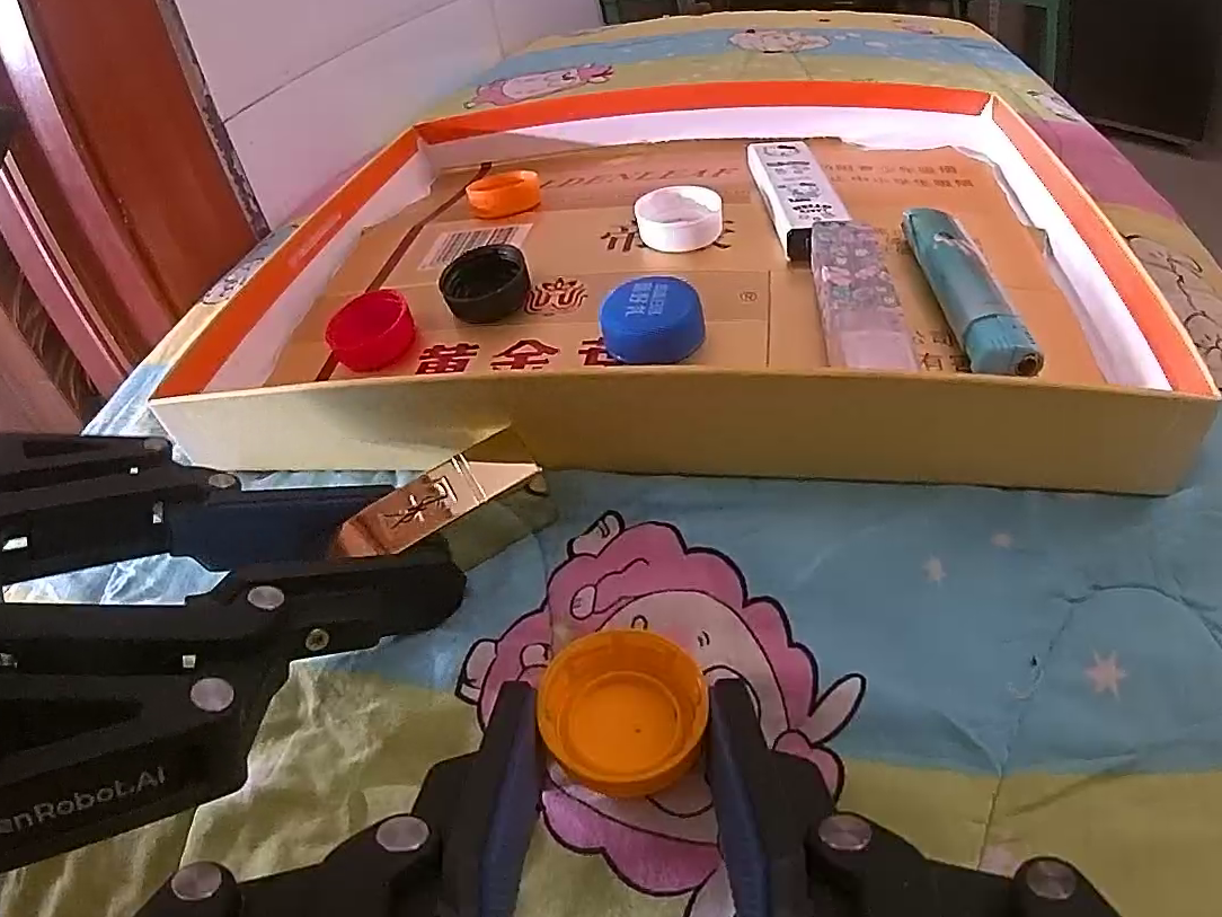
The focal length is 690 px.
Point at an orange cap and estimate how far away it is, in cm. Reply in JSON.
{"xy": [625, 729], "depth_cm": 11.9}
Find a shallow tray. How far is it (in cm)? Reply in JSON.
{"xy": [747, 433], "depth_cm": 15.2}
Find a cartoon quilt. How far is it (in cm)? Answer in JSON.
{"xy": [1026, 634], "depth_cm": 12.5}
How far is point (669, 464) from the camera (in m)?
0.164
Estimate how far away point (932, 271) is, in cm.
19.1
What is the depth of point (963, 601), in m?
0.132
